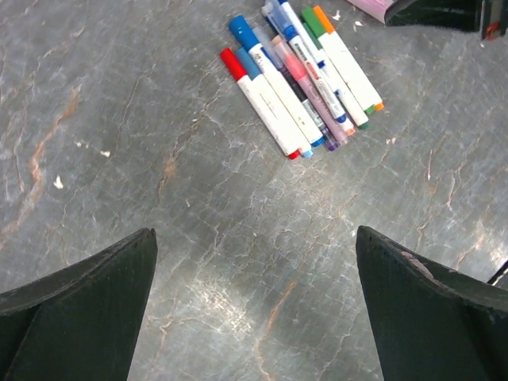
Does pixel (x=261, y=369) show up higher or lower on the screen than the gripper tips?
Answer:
Lower.
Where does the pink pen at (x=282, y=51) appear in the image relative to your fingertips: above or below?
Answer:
Above.
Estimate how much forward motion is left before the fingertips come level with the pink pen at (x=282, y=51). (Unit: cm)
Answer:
23
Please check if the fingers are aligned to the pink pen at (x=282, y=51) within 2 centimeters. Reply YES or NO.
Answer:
NO.
